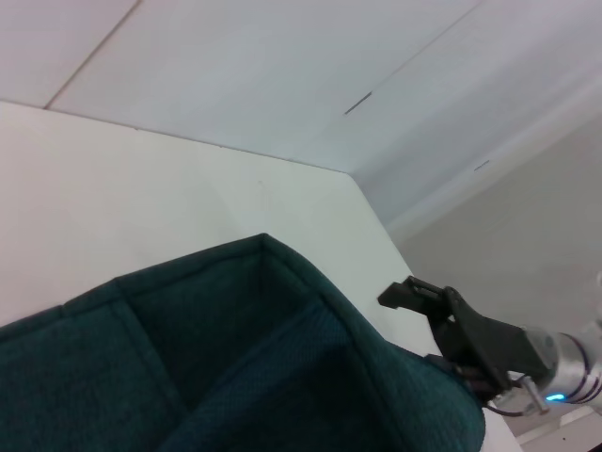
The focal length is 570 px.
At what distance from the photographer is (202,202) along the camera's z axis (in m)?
0.566

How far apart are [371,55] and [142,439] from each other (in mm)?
456

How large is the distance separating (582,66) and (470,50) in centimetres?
37.0

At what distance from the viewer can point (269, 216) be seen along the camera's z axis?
0.663 metres

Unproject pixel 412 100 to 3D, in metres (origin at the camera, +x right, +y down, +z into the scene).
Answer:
(0.161, -0.176, 0.790)

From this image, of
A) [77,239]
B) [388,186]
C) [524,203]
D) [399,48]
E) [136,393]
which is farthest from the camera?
[524,203]

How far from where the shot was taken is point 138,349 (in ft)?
1.198

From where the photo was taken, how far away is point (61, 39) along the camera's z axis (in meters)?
0.400

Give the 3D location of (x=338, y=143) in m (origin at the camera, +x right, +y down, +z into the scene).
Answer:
(0.061, -0.121, 0.816)

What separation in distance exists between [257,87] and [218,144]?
0.103 meters

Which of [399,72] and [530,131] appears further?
[530,131]

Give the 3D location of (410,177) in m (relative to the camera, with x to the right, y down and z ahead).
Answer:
(0.227, -0.101, 1.129)

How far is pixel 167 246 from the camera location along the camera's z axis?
1.590ft

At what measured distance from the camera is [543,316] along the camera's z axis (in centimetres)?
145.9

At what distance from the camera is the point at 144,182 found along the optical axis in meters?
0.510

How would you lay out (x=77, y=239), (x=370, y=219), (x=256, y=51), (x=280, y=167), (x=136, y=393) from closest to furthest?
(x=136, y=393) < (x=77, y=239) < (x=256, y=51) < (x=280, y=167) < (x=370, y=219)

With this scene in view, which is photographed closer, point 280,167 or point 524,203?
point 280,167

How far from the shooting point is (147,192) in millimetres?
505

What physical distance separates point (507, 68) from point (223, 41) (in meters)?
0.507

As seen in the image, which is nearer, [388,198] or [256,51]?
[256,51]

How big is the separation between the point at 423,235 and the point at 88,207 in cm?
124.5

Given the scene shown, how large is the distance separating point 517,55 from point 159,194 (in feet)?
1.826

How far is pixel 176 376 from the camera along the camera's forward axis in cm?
37.1
